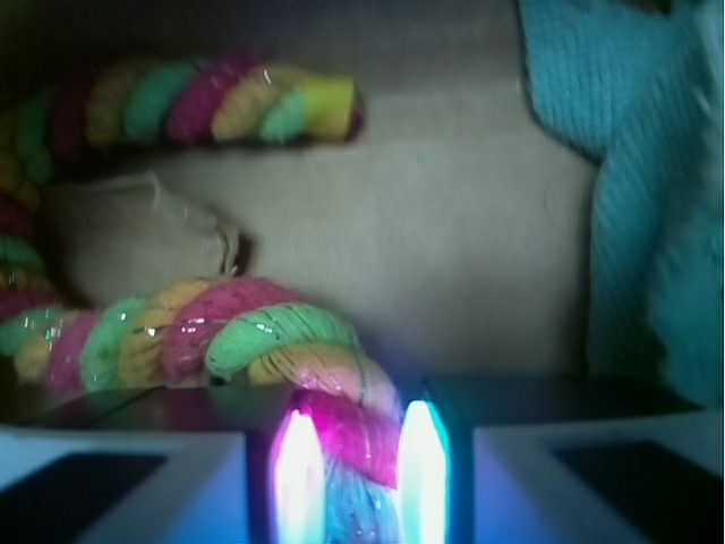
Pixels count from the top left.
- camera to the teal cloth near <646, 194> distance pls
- 6.0 cm
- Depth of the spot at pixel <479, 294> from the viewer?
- 7.6 cm
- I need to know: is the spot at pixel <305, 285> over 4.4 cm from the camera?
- yes
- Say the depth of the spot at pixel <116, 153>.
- 8.3 cm
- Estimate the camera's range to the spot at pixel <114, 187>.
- 8.5 cm
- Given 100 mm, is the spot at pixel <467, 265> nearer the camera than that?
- yes
